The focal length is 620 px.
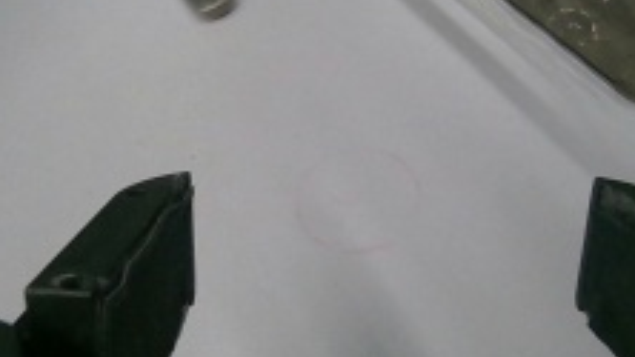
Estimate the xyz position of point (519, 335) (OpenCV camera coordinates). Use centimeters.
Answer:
(5.4, 4.2, 16.6)

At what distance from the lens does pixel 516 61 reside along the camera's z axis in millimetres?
221

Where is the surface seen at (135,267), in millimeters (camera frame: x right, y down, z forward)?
(-21, 10, 73)

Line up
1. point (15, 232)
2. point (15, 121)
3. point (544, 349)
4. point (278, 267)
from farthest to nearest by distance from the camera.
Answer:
point (15, 121)
point (15, 232)
point (278, 267)
point (544, 349)

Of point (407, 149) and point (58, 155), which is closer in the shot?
point (407, 149)

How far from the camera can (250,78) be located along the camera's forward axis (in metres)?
0.236

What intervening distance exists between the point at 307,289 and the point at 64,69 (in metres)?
0.144

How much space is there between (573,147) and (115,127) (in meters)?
0.160

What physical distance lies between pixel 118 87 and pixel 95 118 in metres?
0.017

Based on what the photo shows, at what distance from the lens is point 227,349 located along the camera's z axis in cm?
17.6

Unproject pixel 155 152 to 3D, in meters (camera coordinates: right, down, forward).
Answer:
(-0.057, -0.009, 0.221)

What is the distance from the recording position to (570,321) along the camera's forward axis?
0.547 feet

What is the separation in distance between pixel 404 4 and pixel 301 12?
0.137ft

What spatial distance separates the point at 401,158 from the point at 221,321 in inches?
3.03

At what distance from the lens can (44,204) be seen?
0.215m

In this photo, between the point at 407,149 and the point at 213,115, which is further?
the point at 213,115

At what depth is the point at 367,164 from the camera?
205 millimetres

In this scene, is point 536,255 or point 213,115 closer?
point 536,255

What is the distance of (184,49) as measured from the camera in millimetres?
250

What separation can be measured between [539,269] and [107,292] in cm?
14.0

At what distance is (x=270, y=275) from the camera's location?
0.615 feet

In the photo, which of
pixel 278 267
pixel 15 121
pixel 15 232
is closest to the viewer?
pixel 278 267

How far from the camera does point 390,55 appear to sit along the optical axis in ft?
0.760
